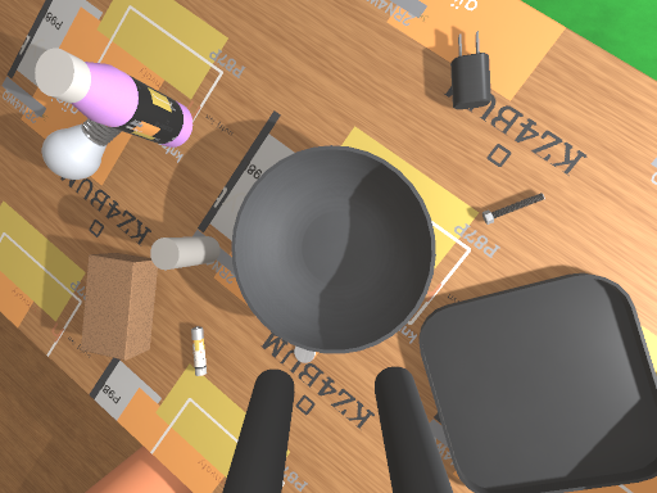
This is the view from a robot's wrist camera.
camera to the bowl at (334,249) distance pls
Tell me briefly. Answer: Looks like 13.1 inches.
For this photo, is the battery at (199,351) or pixel (64,384) closer to the camera? Tell me briefly. Answer: the battery at (199,351)
Please compute the straight-line distance between the bowl at (334,249) and the bolt at (510,208). Answer in a sentence. Answer: The distance is about 5.7 inches.
Estimate the distance between the camera and the bottle at (113,98). Tell me briefly. Answer: 10.6 inches.
Is the cylinder at (184,252) nearer than 20 inches to the camera or not? Answer: yes
Has the tray at (544,387) got more than 15 inches of space between it and the camera? Answer: no
